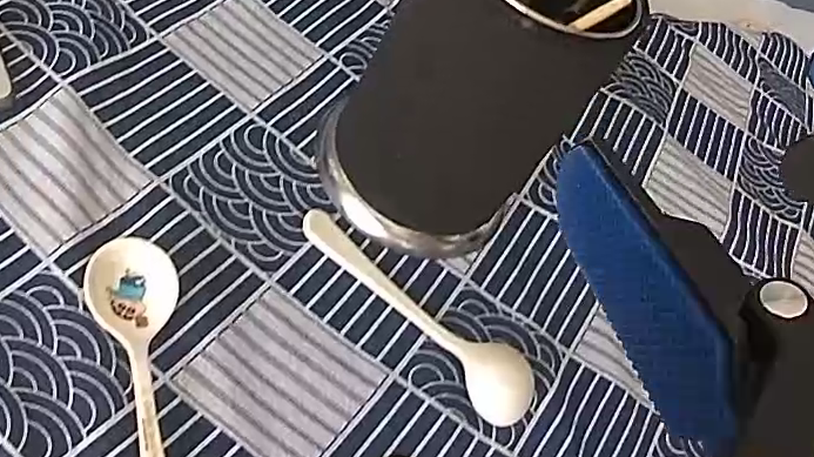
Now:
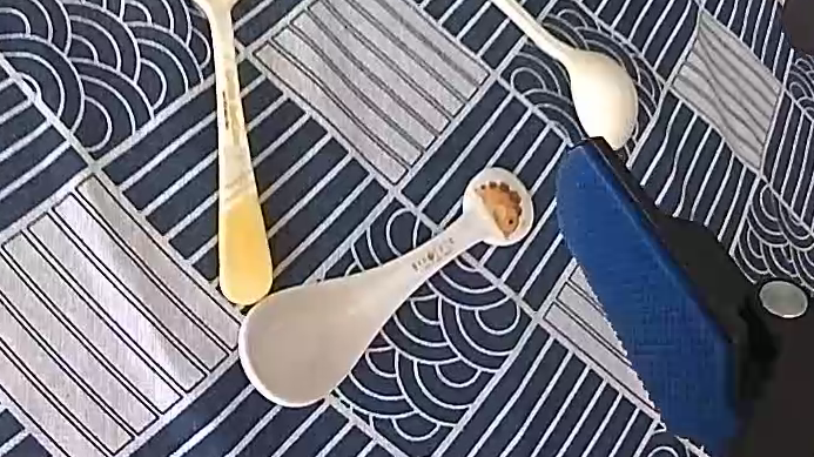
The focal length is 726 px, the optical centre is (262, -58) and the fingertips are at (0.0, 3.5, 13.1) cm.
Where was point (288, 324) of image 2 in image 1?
out of view
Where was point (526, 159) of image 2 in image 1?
[422, 445]
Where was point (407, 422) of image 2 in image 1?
out of view
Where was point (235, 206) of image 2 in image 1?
out of view
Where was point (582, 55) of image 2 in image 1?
[479, 347]
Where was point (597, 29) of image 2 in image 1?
[498, 314]
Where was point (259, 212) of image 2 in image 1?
out of view
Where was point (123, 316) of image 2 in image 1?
out of view
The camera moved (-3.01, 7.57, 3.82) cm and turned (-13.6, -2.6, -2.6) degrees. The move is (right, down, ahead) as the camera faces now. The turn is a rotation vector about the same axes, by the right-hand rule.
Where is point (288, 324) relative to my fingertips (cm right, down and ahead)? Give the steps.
Match in image 1: out of view, so can't triangulate
Depth by eye ≈ 20.2 cm
Right of the camera ≈ 0.8 cm
Down from the camera ≈ 11.8 cm
Offset = (right, down, depth) - fingertips = (0.8, 11.8, 20.2) - (0.0, 3.5, 13.1) = (0.8, 8.3, 7.1) cm
Between the fingers? no
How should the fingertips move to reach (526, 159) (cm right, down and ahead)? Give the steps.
Match in image 1: (422, 445)
Lens distortion: large, but it mostly cancels out here
Without the rotation = (422, 445) rotated by (13.6, 2.6, 2.6) degrees = (419, 232)
Disparity in x = 419 - 526 = -107 px
Pixels from centre = 419 - 262 = 157 px
Depth = (focal length × move right - pixels from centre × move ahead) / disparity = (726 × (-3.01) - 157 × 3.82) / (-107) = (-2185.26 - 599.74) / (-107) = -2785 / (-107) = 26.0 cm
Right of the camera ≈ 10.3 cm
Down from the camera ≈ 8.5 cm
Offset = (right, down, depth) - fingertips = (10.3, 8.5, 26.0) - (0.0, 3.5, 13.1) = (10.3, 5.0, 12.9) cm
Between the fingers? no
